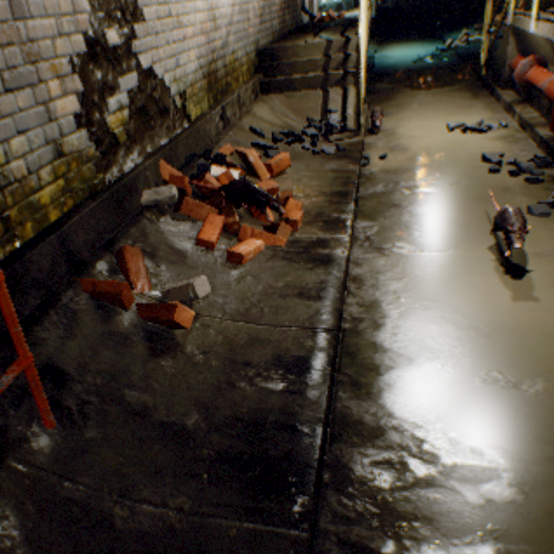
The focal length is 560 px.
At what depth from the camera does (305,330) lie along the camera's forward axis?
282 centimetres

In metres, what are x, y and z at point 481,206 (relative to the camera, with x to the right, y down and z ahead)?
(1.54, -0.50, 4.59)

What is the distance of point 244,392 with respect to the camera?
2.35 meters

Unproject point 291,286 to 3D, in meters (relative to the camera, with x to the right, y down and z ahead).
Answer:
(0.07, 0.07, 3.27)

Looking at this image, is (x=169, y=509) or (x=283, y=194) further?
(x=283, y=194)

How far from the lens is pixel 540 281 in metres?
3.39

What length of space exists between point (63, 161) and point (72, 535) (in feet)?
6.82

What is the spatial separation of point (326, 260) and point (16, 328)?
2172mm

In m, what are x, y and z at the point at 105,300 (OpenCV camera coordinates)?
(-0.86, 0.13, 2.70)

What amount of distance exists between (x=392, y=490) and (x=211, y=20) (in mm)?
5230

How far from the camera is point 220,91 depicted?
6.21m

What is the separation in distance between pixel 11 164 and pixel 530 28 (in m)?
6.00

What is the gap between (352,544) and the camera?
5.88 feet

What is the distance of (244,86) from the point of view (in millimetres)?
7025

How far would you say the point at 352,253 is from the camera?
13.1 ft

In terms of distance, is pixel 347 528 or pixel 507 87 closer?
pixel 347 528

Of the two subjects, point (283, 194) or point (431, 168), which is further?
point (431, 168)

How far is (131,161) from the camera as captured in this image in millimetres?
3895

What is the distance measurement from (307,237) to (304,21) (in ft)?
34.1

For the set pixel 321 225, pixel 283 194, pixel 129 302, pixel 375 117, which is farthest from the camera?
pixel 375 117

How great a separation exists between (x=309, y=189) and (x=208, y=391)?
292 centimetres

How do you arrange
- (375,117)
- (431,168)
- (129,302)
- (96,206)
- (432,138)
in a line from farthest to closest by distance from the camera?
(375,117) → (432,138) → (431,168) → (96,206) → (129,302)

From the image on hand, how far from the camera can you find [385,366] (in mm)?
2716
